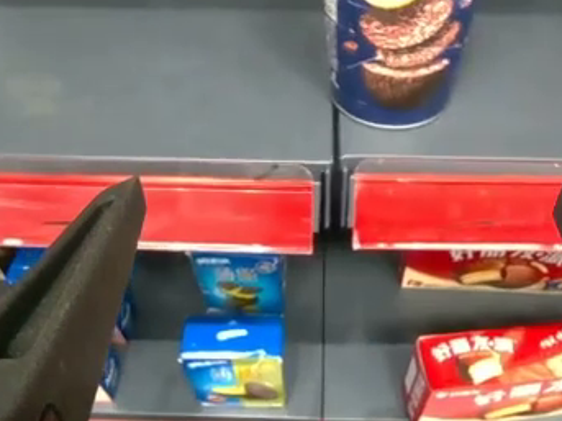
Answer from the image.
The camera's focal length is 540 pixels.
1. I want to know how far the red box at 513,371 is from the camera.
(A) 9 centimeters (B) 15 centimeters (C) 47 centimeters (D) 27 centimeters
C
2. depth from camera for the red shelf rail at 498,213
(A) 25 centimeters (B) 37 centimeters
A
3. i need the depth for pixel 294,207
(A) 25 centimeters (B) 14 centimeters
A
4. Report the depth value at pixel 222,354.
(A) 30 centimeters (B) 11 centimeters (C) 50 centimeters (D) 19 centimeters
C
5. From the camera, how far is pixel 525,166?
(A) 24 centimeters (B) 16 centimeters
A
6. How far from the camera would you say pixel 446,195 is?
(A) 3 centimeters (B) 6 centimeters (C) 12 centimeters (D) 25 centimeters
D
